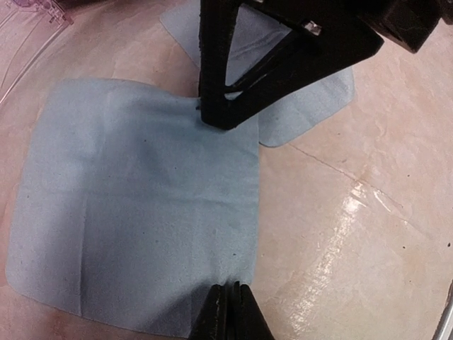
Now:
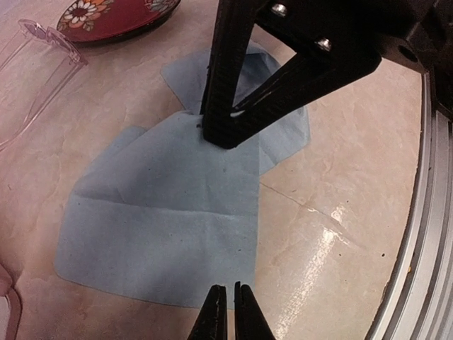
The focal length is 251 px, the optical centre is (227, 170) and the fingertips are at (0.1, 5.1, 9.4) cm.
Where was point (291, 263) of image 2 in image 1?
[342, 261]
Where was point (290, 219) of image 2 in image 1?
[341, 200]
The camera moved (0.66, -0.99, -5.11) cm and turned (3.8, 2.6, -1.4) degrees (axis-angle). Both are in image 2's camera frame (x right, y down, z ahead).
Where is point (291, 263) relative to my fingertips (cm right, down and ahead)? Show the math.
In image 1: (342, 261)
Lens distortion: too large to triangulate
Estimated depth ≈ 15.1 cm
Right of the camera ≈ 4.2 cm
Down from the camera ≈ 6.0 cm
From the fingertips = (right, down, depth) - fingertips = (4.2, 6.0, 15.1) - (0.1, 5.1, 9.4) = (4.1, 0.9, 5.7) cm
Between the fingers? no
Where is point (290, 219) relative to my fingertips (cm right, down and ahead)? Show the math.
In image 1: (341, 200)
Lens distortion: too large to triangulate
Estimated depth ≈ 16.2 cm
Right of the camera ≈ 4.2 cm
Down from the camera ≈ 3.3 cm
From the fingertips = (right, down, depth) - fingertips = (4.2, 3.3, 16.2) - (0.1, 5.1, 9.4) = (4.1, -1.8, 6.8) cm
Between the fingers? no
